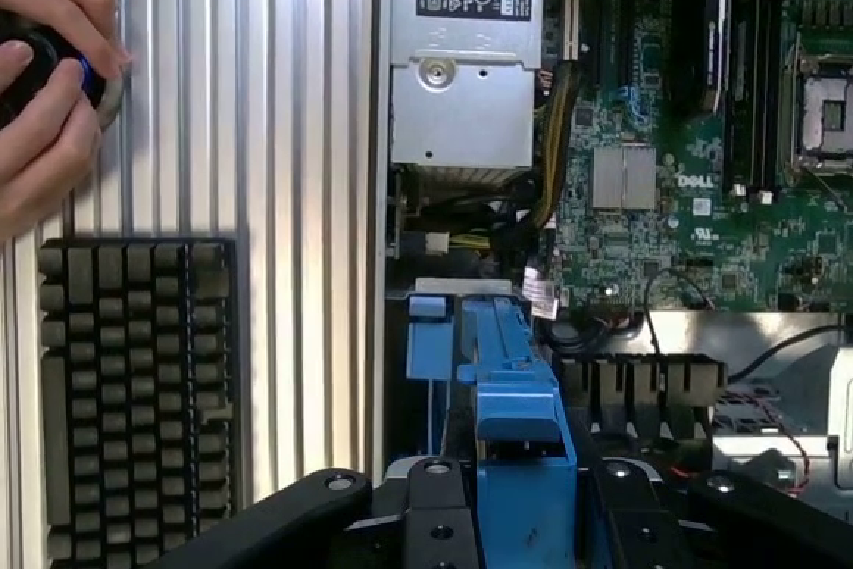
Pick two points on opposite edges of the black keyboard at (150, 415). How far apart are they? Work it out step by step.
Physical size ≈ 12.2 cm
Edge pixels: (44, 417), (235, 415)
Apparent size = sqrt((235 - 44)^2 + (417 - 415)^2) = 191 px
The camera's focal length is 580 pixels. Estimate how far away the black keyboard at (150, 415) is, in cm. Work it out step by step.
Depth = focal length * physical size / apparent size = 580 * 12.2 / 191 = 37.0 cm
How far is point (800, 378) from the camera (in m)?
0.37
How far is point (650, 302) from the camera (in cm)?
41.5
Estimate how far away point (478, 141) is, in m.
0.26
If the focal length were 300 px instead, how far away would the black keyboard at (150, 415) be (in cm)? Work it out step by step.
Depth = focal length * physical size / apparent size = 300 * 12.2 / 191 = 19.2 cm
